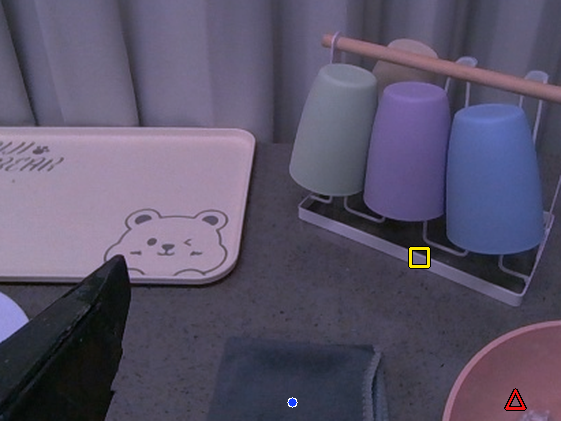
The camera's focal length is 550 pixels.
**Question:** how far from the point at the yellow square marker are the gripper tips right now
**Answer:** Something like 42.1 cm.

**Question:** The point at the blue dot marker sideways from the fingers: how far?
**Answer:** For the point at the blue dot marker: 1.1 cm left.

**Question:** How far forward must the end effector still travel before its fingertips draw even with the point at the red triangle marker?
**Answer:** It's 12.8 cm.

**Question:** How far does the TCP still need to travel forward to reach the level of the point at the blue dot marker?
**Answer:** Looks like 16.1 cm.

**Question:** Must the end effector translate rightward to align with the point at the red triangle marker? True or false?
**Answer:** True.

